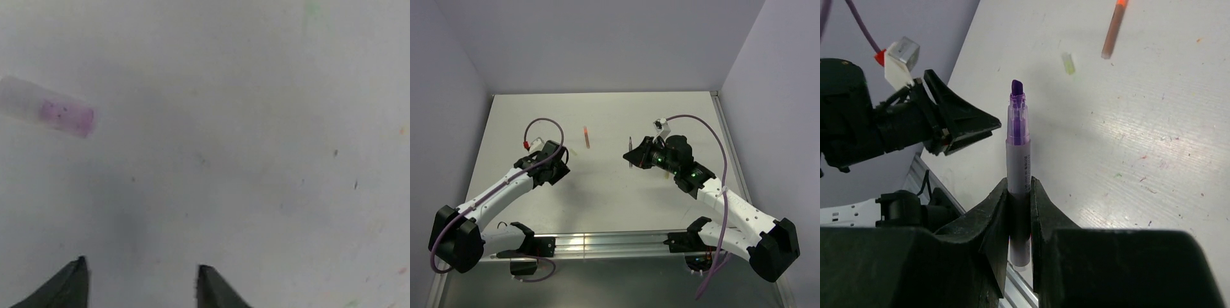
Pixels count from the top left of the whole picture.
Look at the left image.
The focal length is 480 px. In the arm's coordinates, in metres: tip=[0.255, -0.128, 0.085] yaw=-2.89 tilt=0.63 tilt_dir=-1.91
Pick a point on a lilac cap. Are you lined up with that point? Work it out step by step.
Lilac cap: at (45, 107)
Spot straight below the gripper: (82, 194)
Gap right in the image ≈ -0.014 m
Gap up in the image ≈ 0.040 m
Image right, in the arm's axes = (cos(yaw), sin(yaw)) = (cos(-2.89), sin(-2.89)) = (-0.969, -0.249)
Image up, in the arm's axes = (-sin(yaw), cos(yaw)) = (0.249, -0.969)
Move = gap right × image right + gap up × image up = -0.014 × (-0.969, -0.249) + 0.040 × (0.249, -0.969) = (0.024, -0.035) m
Target = tip + move = (0.255, -0.128) + (0.024, -0.035) = (0.279, -0.163) m
Length of the move = √(0.024² + (-0.035)²) = 0.042 m
Lined up (within 0.02 m)? 0.042 ≥ 0.02, so no
